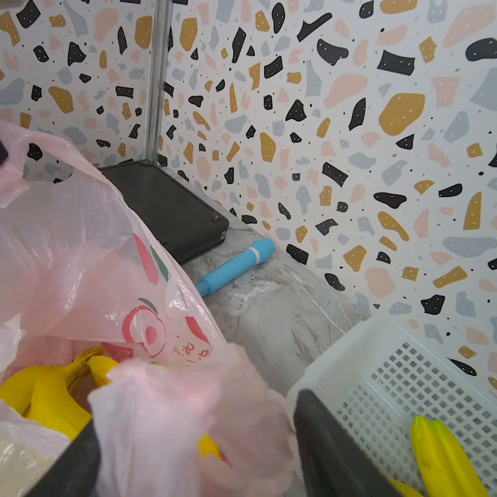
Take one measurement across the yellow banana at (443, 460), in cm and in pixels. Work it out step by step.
Actual size ~ 5.9 cm
Edge pixels: (421, 473), (463, 450)
Apparent size = sqrt((463 - 421)**2 + (473 - 450)**2) = 48 px
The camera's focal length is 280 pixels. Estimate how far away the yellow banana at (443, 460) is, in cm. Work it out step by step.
Depth = focal length * actual size / apparent size = 280 * 5.9 / 48 = 34.4 cm
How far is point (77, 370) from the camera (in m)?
0.314
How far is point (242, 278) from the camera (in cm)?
56.1
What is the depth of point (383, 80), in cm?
46.0
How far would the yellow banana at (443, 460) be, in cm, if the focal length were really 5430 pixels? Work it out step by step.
Depth = focal length * actual size / apparent size = 5430 * 5.9 / 48 = 667.4 cm
